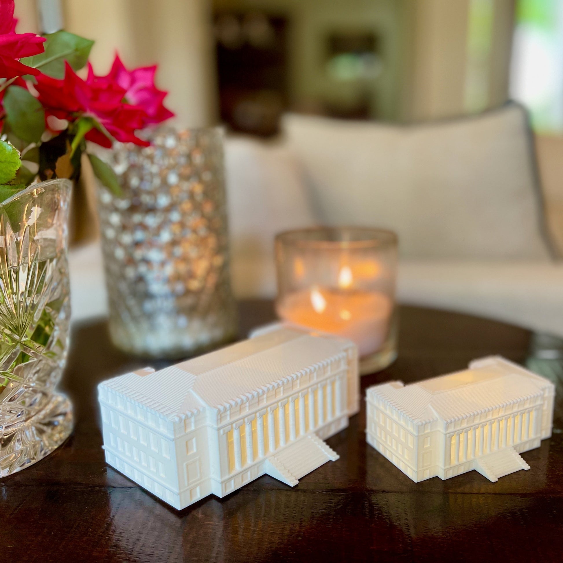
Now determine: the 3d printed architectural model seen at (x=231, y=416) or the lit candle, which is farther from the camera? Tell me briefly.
Probably the lit candle.

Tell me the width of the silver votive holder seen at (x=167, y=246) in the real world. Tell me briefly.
Something like 3.8 in.

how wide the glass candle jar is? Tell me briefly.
About 4.0 in, judging by the image.

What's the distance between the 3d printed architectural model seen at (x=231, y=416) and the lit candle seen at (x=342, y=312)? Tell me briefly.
roughly 7.5 in

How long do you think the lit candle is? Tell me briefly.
About 3.3 in.

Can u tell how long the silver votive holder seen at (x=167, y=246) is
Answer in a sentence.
It comes to about 7.0 in.

